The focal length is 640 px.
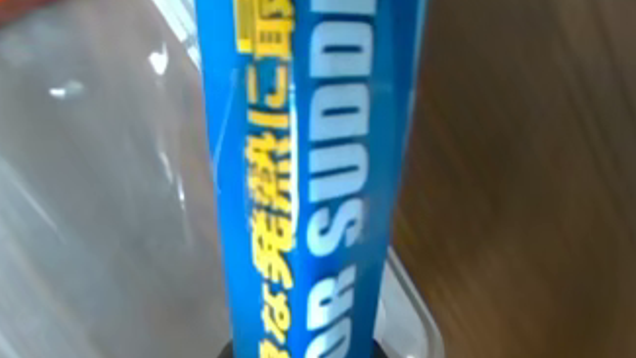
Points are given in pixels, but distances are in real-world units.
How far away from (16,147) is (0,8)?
6.2 cm

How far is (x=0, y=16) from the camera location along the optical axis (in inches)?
10.08

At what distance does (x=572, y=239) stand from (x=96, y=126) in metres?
0.251

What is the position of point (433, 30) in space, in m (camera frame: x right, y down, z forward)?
(0.058, -0.075, 0.318)

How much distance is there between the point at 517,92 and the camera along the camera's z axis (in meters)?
0.331

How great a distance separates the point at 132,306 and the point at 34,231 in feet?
0.181

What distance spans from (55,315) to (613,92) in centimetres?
30.4

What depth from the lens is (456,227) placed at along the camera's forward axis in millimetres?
329

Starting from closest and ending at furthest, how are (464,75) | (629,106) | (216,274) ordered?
(216,274)
(464,75)
(629,106)

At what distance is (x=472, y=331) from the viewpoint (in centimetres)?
33.6

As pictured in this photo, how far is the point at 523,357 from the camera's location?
1.129 ft

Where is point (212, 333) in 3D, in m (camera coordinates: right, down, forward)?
(-0.050, 0.073, 0.302)

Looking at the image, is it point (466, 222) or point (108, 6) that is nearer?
point (108, 6)

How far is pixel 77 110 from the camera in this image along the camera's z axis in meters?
0.280

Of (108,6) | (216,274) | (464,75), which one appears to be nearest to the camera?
(108,6)

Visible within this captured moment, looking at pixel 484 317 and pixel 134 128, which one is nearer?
pixel 134 128

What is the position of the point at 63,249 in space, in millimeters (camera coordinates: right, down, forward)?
(-114, 32, 284)

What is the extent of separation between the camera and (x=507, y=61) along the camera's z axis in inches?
12.92

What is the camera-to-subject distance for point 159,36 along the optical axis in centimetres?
28.5

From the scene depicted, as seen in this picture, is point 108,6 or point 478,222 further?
point 478,222

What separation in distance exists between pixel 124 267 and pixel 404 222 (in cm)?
13.7

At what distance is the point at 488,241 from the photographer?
33.4 cm

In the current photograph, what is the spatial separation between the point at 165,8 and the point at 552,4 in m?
0.199
